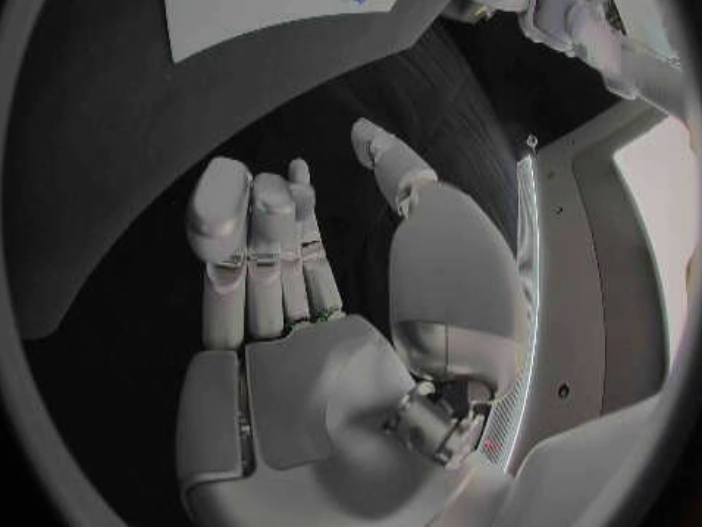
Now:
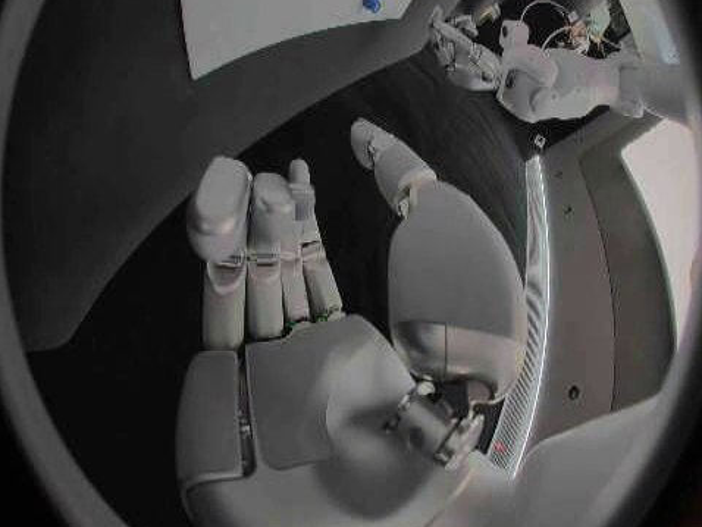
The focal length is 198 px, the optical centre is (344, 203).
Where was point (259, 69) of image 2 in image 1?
[242, 56]
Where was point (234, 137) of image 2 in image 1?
[219, 124]
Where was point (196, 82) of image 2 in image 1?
[177, 66]
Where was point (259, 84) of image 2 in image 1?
[243, 71]
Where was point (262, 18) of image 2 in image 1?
[244, 4]
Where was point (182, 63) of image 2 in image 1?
[164, 47]
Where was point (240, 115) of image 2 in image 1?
[224, 101]
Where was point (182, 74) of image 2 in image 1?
[163, 57]
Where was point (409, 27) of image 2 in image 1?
[398, 20]
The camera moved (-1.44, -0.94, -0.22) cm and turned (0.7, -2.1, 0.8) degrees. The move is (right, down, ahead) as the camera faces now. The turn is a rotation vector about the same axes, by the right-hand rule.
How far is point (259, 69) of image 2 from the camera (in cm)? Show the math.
In image 1: (242, 56)
Lens distortion: too large to triangulate
Depth ≈ 19.7 cm
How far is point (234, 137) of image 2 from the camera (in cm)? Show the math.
In image 1: (219, 124)
Lens distortion: too large to triangulate
Depth ≈ 25.6 cm
